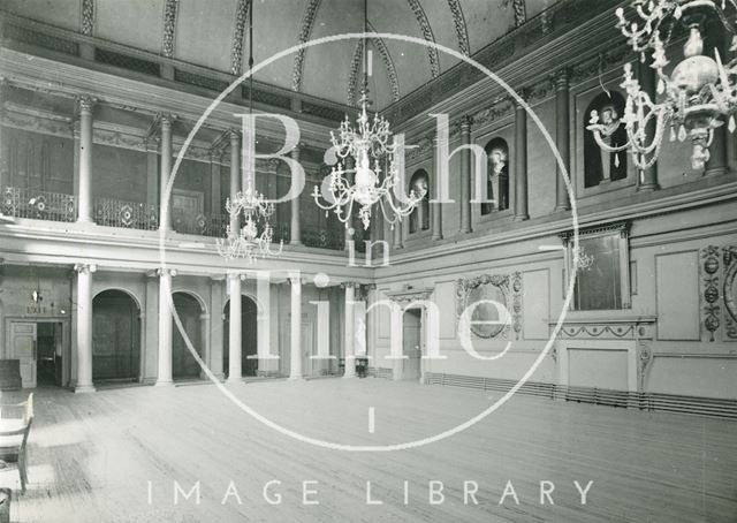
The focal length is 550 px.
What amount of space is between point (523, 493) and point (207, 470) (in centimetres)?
297

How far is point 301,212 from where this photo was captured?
16.4m

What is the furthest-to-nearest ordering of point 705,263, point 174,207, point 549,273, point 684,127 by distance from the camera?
point 174,207
point 549,273
point 705,263
point 684,127

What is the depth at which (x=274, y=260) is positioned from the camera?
1392cm

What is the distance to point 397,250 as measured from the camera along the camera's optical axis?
1498 centimetres

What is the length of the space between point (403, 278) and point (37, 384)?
9446 mm

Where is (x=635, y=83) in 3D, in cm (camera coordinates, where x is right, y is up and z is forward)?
(202, 135, 416)

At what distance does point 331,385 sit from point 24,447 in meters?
8.99

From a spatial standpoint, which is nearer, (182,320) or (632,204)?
(632,204)

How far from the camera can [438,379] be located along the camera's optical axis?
13.1 metres

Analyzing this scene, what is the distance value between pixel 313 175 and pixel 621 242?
9.79m

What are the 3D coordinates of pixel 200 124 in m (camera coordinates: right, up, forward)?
(-4.13, 3.37, 13.54)

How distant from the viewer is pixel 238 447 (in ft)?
20.8

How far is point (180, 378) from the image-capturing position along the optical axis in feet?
47.4

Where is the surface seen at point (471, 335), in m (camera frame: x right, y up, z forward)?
(2.32, -1.67, 12.35)

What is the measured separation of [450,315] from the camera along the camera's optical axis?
13.0m

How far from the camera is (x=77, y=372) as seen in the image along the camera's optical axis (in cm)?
1195

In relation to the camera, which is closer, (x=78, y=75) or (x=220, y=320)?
(x=78, y=75)

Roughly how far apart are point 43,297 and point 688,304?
13160 millimetres

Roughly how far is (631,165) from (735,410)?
4183 mm

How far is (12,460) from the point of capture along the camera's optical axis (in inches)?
175

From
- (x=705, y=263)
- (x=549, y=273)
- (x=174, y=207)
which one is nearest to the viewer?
(x=705, y=263)

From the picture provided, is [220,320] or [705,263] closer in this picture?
[705,263]
